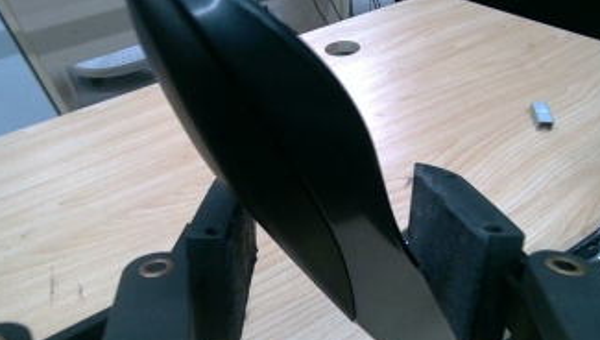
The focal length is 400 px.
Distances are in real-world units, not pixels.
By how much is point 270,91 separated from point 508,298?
0.06 m

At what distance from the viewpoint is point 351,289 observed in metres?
0.09

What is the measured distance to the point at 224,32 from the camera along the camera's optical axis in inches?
2.16

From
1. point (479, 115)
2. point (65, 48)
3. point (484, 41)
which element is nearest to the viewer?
point (479, 115)

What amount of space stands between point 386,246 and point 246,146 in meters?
0.04

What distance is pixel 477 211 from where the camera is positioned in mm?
81

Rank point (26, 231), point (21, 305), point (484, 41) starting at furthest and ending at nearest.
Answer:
1. point (484, 41)
2. point (26, 231)
3. point (21, 305)

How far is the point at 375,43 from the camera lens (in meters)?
0.56

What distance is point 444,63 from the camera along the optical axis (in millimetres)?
496

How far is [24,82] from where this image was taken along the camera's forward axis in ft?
4.02

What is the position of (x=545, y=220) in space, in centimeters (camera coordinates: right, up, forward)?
(18.4, -3.8, 30.1)

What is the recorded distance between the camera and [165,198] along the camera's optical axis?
361mm

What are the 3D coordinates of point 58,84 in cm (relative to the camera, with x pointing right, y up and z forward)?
(-87.5, 31.1, 142.0)

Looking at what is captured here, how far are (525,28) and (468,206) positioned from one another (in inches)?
22.51

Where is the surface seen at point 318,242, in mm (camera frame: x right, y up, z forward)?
(3, -14, 76)

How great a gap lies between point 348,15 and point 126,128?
57.55 inches

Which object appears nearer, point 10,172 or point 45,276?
point 45,276

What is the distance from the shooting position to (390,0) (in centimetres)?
186.9

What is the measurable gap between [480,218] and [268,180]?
0.04 metres

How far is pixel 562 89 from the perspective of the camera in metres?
0.43

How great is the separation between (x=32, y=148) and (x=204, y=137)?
48.0 centimetres

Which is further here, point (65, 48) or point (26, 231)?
point (65, 48)

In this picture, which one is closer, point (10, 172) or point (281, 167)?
point (281, 167)
